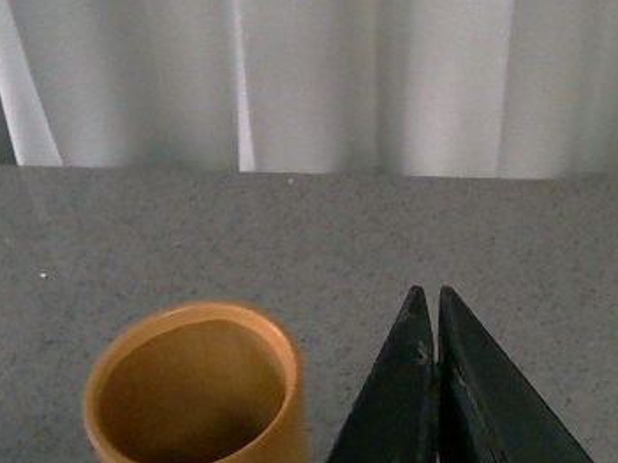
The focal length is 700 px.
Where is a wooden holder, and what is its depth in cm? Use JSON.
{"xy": [196, 421], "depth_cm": 31.9}
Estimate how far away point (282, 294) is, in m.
0.49
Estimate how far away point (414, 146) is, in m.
0.61
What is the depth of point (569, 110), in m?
0.57
